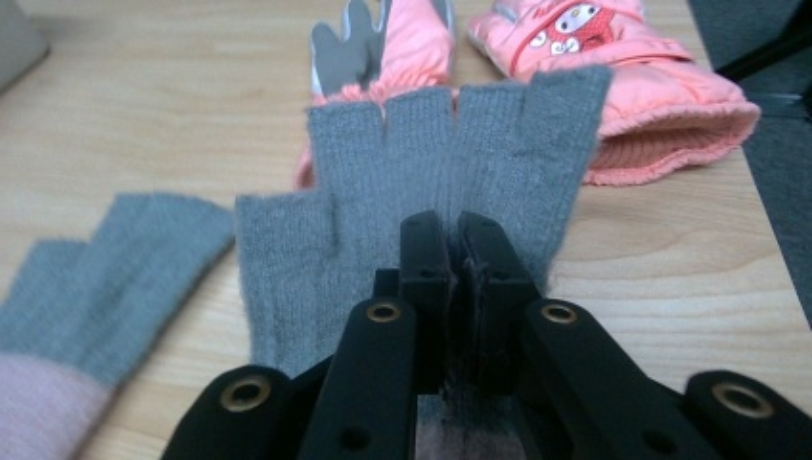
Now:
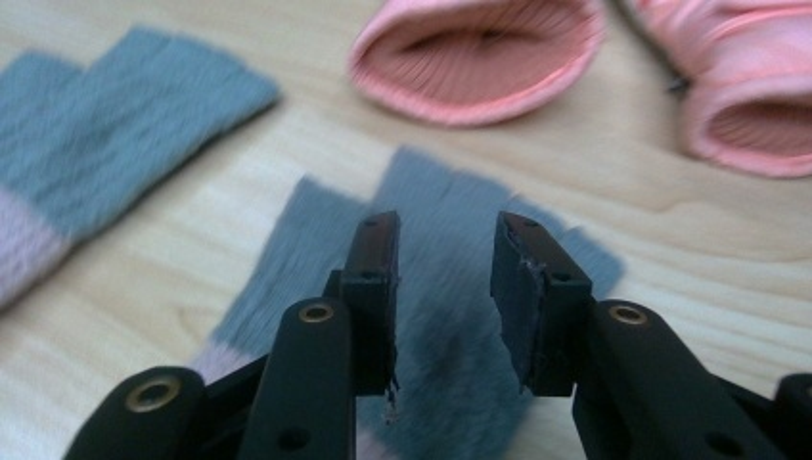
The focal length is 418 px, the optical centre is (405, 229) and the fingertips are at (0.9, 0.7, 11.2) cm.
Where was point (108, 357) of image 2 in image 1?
out of view
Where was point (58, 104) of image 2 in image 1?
[75, 278]
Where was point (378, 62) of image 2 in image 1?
[316, 176]
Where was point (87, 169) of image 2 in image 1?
[112, 326]
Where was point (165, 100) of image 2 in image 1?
[159, 252]
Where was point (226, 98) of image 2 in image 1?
[207, 236]
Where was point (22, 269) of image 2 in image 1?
[81, 422]
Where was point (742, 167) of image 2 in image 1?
[614, 183]
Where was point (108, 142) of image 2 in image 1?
[123, 299]
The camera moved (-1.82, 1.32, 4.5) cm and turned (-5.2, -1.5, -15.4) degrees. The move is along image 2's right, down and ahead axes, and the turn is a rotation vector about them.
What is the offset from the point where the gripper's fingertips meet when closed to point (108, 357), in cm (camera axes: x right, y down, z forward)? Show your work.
Same point in image 1: out of view, so can't triangulate
Estimated depth ≈ 13.2 cm
Right of the camera = (x − centre x) × depth / focal length = (108 − 405) × 13.2 / 418 = -9.4 cm
Down from the camera = (y − centre y) × depth / focal length = (357 − 229) × 13.2 / 418 = 4.0 cm
From the fingertips = (right, down, depth) − fingertips = (-9.4, 4.0, 13.2) − (0.9, 0.7, 11.2) = (-10.3, 3.3, 2.0) cm
Would the fingertips close on that exact spot? no
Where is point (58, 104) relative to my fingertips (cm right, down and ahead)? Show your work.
Same point in image 1: (75, 278)
Lens distortion: small
Corrected for the turn = (75, 278) rotated by (5.2, 1.5, 15.4) degrees = (95, 153)
Disparity in y = 153 − 104 = 49 px
Pixels from centre = 153 − 229 = -76 px
Depth = (focal length × move down − pixels from centre × move ahead) / disparity = (418 × 1.32 − (-76) × 4.5) / 49 = (551.76 − (-342)) / 49 = 893.76 / 49 = 18.2 cm
Right of the camera ≈ -15.3 cm
Down from the camera ≈ -5.5 cm
From the fingertips = (right, down, depth) − fingertips = (-15.3, -5.5, 18.2) − (0.9, 0.7, 11.2) = (-16.2, -6.2, 7.0) cm
Would the fingertips close on that exact spot? no
